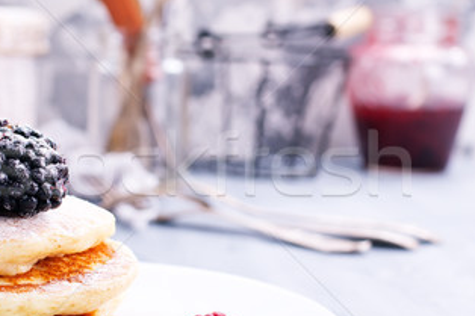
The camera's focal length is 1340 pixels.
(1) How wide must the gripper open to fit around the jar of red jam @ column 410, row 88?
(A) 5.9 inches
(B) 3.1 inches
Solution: (B) 3.1 inches
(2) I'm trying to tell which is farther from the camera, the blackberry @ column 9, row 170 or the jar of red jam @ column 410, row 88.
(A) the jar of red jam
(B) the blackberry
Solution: (A) the jar of red jam
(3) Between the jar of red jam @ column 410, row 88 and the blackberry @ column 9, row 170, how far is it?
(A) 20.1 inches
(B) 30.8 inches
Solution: (A) 20.1 inches
